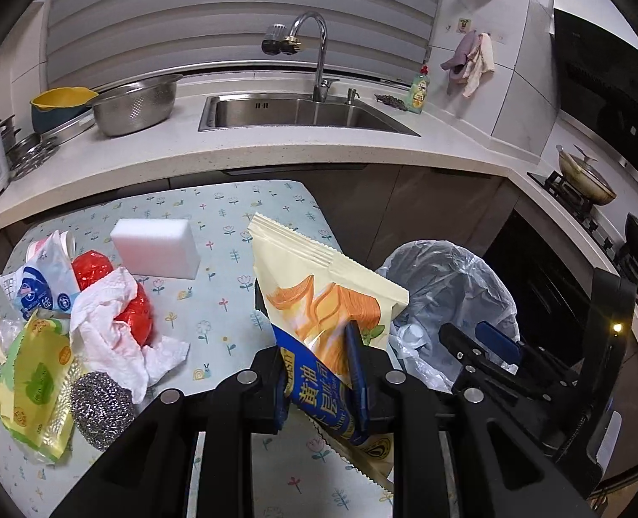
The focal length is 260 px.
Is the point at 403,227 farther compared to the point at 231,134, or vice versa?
the point at 403,227

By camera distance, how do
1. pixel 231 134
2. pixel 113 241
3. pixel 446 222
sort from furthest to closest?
pixel 446 222, pixel 231 134, pixel 113 241

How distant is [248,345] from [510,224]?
3.130 feet

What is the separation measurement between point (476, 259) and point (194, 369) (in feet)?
1.388

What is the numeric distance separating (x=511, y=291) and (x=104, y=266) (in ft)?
3.714

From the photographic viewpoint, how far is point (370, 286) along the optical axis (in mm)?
149

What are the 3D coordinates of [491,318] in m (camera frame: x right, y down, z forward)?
(0.287, 0.099, 0.355)

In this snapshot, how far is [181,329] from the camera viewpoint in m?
0.235

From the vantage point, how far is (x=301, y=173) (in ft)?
1.617

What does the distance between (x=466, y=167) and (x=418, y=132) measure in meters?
0.173

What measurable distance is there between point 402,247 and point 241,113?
2.427ft

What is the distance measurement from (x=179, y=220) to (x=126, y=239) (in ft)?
0.225

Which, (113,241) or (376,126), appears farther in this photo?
(376,126)

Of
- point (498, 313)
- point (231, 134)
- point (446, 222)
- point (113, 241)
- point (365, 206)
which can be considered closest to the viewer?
point (113, 241)

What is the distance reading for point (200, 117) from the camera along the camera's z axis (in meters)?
0.524

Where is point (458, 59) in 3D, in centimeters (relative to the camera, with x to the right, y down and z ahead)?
(53.8, -77.7, 67.4)

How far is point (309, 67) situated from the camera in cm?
81.8

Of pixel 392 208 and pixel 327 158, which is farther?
pixel 392 208

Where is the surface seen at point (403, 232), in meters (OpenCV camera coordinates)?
(0.258, -0.080, 0.759)

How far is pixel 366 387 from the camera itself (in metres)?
0.076

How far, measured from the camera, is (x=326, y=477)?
15.7 cm

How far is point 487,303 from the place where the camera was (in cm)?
37.1

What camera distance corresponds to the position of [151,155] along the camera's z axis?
364 mm
